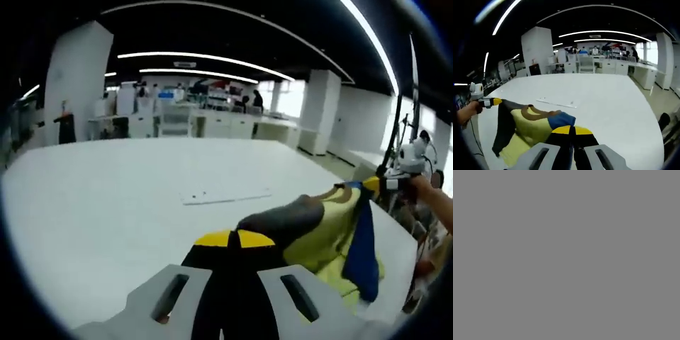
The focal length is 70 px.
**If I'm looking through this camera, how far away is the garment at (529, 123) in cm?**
15.3 centimetres

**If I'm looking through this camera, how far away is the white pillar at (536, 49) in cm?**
235.9 centimetres

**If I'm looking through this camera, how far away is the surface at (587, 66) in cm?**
206.3 centimetres

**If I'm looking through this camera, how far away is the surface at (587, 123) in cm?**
27.2 centimetres

